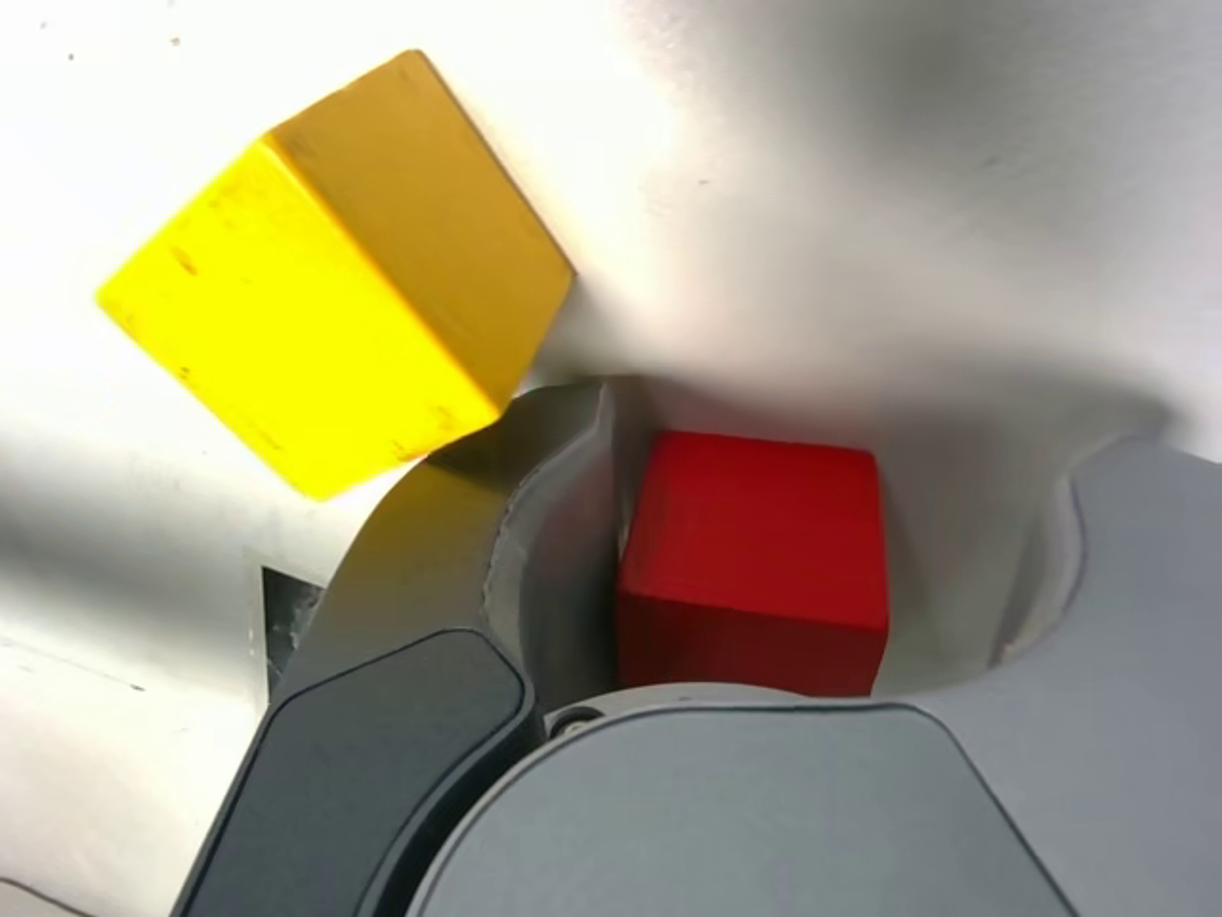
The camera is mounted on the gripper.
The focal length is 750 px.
Which side of the small red block at (753, 572) needs a block so the yellow block at (354, 295) can't slide sideways into it, left or right, from the camera's view? left
If we want the small red block at (753, 572) and the yellow block at (354, 295) less likely to touch, which way should the yellow block at (354, 295) be nudged sideways in the picture, right or left? left
